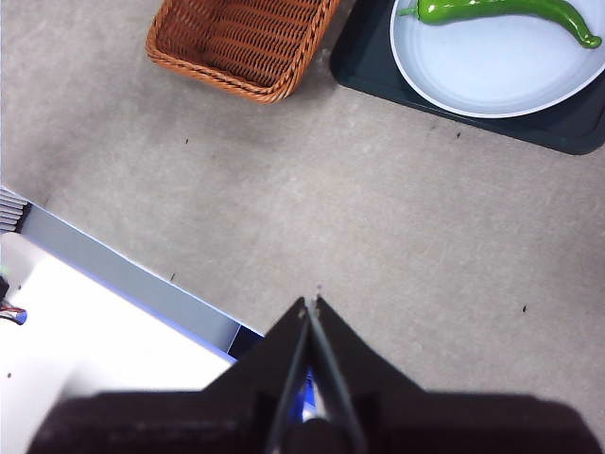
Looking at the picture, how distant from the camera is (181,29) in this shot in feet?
1.599

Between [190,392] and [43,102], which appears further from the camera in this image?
[43,102]

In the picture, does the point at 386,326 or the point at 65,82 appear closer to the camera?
the point at 386,326

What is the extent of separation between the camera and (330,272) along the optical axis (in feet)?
1.342

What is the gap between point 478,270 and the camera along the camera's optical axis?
1.205ft

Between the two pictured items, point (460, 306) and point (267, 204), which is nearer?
point (460, 306)

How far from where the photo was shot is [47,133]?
1.859 ft

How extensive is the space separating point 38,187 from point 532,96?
57.8 cm

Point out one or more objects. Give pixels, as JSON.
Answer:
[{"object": "pepper", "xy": [501, 12]}]

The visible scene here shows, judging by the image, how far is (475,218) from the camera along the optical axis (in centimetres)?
37.6

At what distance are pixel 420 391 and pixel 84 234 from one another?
524 mm

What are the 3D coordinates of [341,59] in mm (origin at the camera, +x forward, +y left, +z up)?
(449, -33, 175)

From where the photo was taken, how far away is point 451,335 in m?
0.364

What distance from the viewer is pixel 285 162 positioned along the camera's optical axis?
0.448 m

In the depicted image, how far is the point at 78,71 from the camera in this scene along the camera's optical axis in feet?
1.877

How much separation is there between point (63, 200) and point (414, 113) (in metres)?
0.433

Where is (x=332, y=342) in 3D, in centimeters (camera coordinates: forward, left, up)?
(9.8, -0.5, -2.7)

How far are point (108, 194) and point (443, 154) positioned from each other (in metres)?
0.386
